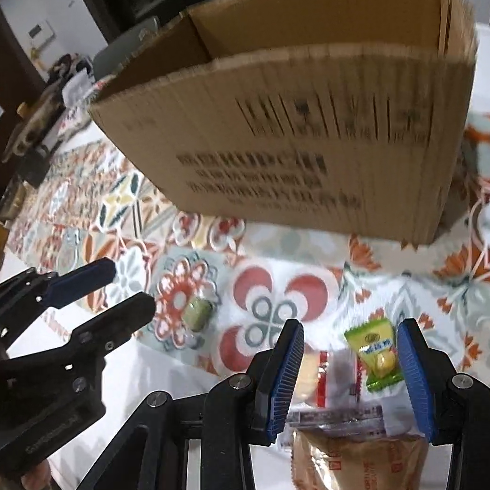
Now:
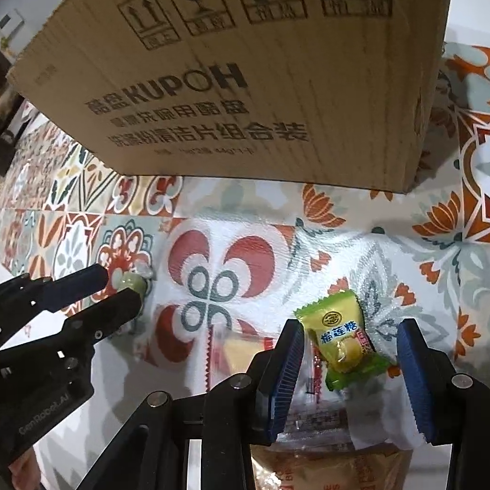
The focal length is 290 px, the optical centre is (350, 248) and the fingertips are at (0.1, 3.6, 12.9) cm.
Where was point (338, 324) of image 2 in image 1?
[376, 341]
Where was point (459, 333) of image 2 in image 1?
[466, 350]
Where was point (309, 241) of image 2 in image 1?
[354, 281]
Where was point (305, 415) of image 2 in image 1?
[349, 409]
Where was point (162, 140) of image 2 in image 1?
[239, 193]
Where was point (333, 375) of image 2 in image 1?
[373, 379]
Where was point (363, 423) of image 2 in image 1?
[394, 415]
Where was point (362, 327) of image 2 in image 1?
[395, 344]
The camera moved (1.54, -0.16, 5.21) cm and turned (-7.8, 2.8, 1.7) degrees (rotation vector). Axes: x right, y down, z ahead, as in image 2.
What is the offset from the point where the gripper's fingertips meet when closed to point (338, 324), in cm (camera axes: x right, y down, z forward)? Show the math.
Match in image 1: (376, 341)
Lens distortion: too large to triangulate
Depth ≈ 13.3 cm
Right of the camera = (x - centre x) × depth / focal length = (338 - 350) × 13.3 / 290 = -0.6 cm
Down from the camera = (y - centre y) × depth / focal length = (324 - 248) × 13.3 / 290 = 3.5 cm
Offset = (right, down, depth) - fingertips = (-0.6, 3.5, 13.3) - (0.1, 3.6, 12.9) = (-0.7, -0.1, 0.4) cm
If I closed now, would that point be between the fingertips? yes
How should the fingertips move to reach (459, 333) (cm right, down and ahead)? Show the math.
Match in image 1: (466, 350)
Lens distortion: too large to triangulate
Depth ≈ 13.6 cm
Right of the camera ≈ 5.6 cm
Down from the camera ≈ 4.3 cm
Offset = (right, down, depth) - fingertips = (5.6, 4.3, 13.6) - (0.1, 3.6, 12.9) = (5.5, 0.7, 0.7) cm
If I closed now, would that point be between the fingertips? no
